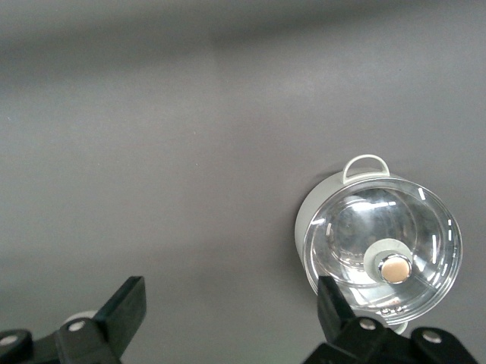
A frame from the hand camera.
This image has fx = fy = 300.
- I'm curious how wide the round knob at (x=393, y=267) is. Measure in cm. Leave out the unit.
= 4.2
- How far away does the round knob at (x=393, y=267) sit from the point where this was shot? Measure in cm. Leave out the unit.
= 39.7
